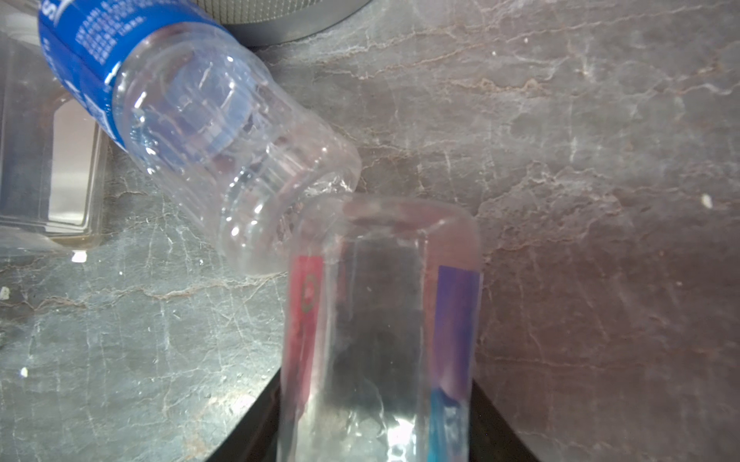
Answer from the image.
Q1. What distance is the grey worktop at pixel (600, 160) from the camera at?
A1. 13.0 cm

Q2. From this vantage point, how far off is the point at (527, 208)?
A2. 13.0 cm

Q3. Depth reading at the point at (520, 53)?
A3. 14.0 cm

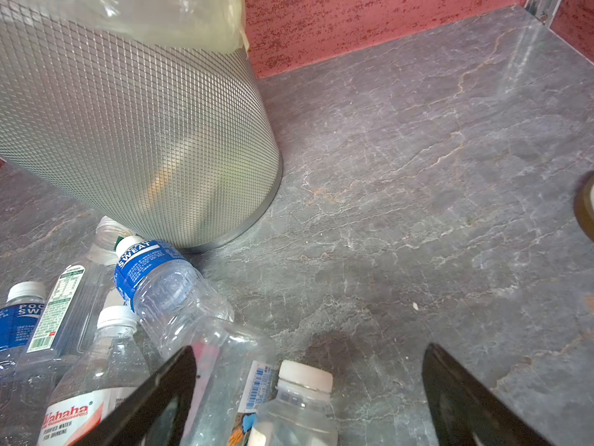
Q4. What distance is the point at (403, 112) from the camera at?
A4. 34.1 cm

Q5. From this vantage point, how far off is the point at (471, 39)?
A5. 38.0 cm

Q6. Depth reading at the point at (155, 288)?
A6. 22.8 cm

